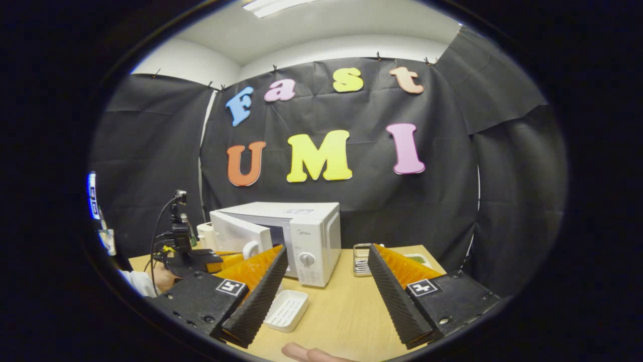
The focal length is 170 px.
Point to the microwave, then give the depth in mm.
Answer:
(311, 236), 384 mm

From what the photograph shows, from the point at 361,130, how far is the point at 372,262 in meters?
0.822

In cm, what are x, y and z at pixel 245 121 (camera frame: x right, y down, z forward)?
(-54.5, -50.3, 95.8)

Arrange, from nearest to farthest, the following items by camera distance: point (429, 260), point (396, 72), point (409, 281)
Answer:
point (409, 281) → point (429, 260) → point (396, 72)

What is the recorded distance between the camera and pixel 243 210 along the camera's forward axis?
0.537 meters

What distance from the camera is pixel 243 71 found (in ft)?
3.753

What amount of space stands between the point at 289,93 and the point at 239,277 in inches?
45.36

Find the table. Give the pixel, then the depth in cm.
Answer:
(341,306), 29.8 cm

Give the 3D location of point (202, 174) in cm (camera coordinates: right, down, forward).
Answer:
(-91.4, -9.0, 96.9)

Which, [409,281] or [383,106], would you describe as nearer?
[409,281]

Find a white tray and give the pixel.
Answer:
[287, 310]

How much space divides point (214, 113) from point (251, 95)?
382mm

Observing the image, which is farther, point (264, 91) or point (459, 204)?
point (264, 91)

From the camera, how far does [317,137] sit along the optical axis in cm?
88.0

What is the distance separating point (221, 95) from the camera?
41.02 inches

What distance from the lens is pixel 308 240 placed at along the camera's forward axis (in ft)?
1.266

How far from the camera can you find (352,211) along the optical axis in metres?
0.809

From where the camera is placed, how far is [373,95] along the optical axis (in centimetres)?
80.6

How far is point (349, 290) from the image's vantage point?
1.219 ft

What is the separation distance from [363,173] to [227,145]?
0.938 m
